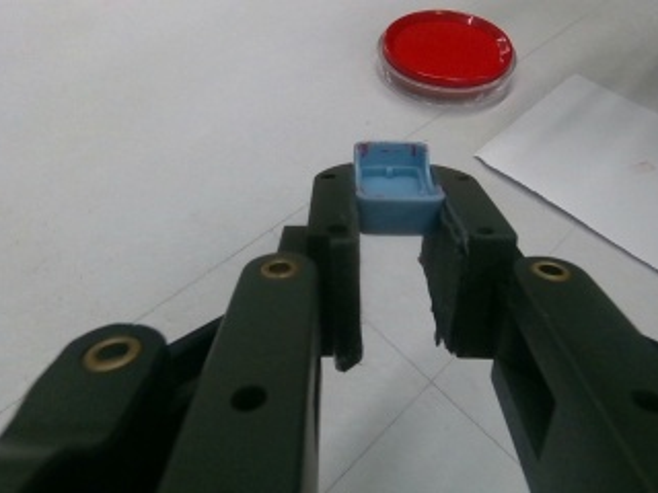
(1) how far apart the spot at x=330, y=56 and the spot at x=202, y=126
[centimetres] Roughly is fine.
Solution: 9 centimetres.
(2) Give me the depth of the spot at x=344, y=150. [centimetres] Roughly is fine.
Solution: 23 centimetres.
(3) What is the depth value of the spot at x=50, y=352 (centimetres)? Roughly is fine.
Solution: 17 centimetres.
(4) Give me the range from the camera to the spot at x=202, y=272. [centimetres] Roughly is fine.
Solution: 19 centimetres.
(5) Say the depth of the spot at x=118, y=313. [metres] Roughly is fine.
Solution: 0.18 metres.
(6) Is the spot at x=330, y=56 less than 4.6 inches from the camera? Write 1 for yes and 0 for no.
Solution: 0
